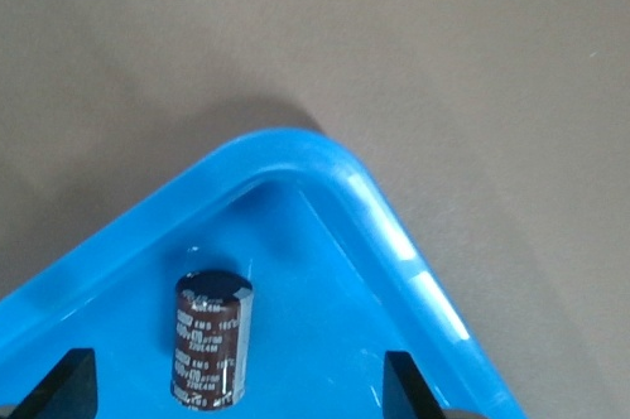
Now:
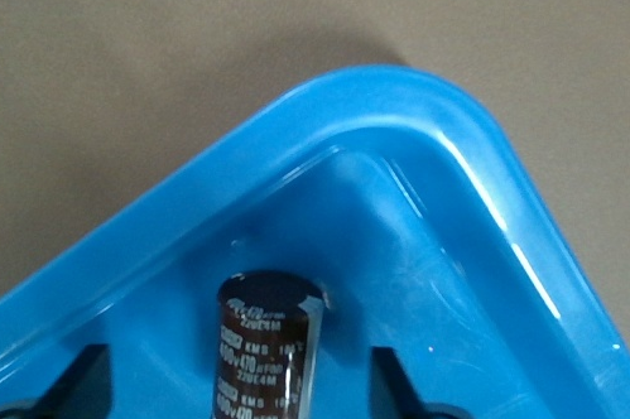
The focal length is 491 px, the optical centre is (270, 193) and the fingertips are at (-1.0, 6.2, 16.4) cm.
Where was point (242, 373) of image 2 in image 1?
[192, 344]
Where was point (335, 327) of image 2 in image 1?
[264, 312]
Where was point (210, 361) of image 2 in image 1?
[170, 339]
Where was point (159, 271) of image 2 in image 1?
[131, 271]
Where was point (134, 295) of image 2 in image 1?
[110, 290]
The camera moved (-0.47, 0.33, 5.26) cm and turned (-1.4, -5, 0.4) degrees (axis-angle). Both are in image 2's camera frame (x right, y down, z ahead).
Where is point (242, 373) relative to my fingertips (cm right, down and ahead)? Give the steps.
Match in image 1: (192, 344)
Lens distortion: small
Without the rotation = (192, 344) rotated by (1.4, 5, -0.4) degrees = (237, 330)
Disparity in y = 330 - 373 = -43 px
Pixels from centre = 330 - 193 = 137 px
Depth = (focal length * move down - pixels from centre * move ahead) / disparity = (491 * 0.33 - 137 * 5.26) / (-43) = (162.03 - 720.62) / (-43) = -558.59 / (-43) = 13.0 cm
Right of the camera = (x - centre x) * depth / focal length = (242 - 270) * 13.0 / 491 = -0.7 cm
Down from the camera = (y - centre y) * depth / focal length = (373 - 193) * 13.0 / 491 = 4.8 cm
From the fingertips = (right, down, depth) - fingertips = (-0.7, 4.8, 13.0) - (-1.0, 6.2, 16.4) = (0.3, -1.4, -3.4) cm
Between the fingers? maybe
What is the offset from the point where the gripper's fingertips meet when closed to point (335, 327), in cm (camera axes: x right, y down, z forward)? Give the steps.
Match in image 1: (264, 312)
Lens distortion: small
Without the rotation = (264, 312) rotated by (1.4, 5, -0.4) degrees = (308, 300)
Disparity in x = 308 - 335 = -27 px
Pixels from centre = 308 - 270 = 38 px
Depth = (focal length * move right - pixels from centre * move ahead) / disparity = (491 * (-0.47) - 38 * 5.26) / (-27) = (-230.77 - 199.88) / (-27) = -430.65 / (-27) = 15.9 cm
Right of the camera = (x - centre x) * depth / focal length = (335 - 270) * 15.9 / 491 = 2.1 cm
Down from the camera = (y - centre y) * depth / focal length = (327 - 193) * 15.9 / 491 = 4.3 cm
From the fingertips = (right, down, depth) - fingertips = (2.1, 4.3, 15.9) - (-1.0, 6.2, 16.4) = (3.1, -1.9, -0.5) cm
Between the fingers? no
